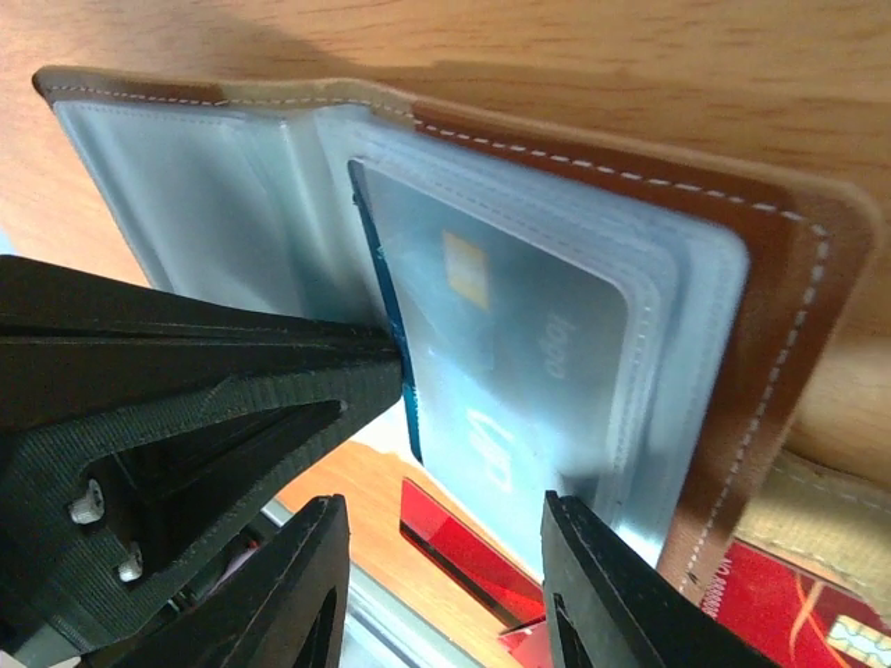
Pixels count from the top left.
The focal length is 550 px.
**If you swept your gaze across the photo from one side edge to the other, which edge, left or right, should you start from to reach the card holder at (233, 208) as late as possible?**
right

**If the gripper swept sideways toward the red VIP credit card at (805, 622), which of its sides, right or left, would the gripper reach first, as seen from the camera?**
left

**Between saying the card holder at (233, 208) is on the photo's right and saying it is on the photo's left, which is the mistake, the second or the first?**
the first

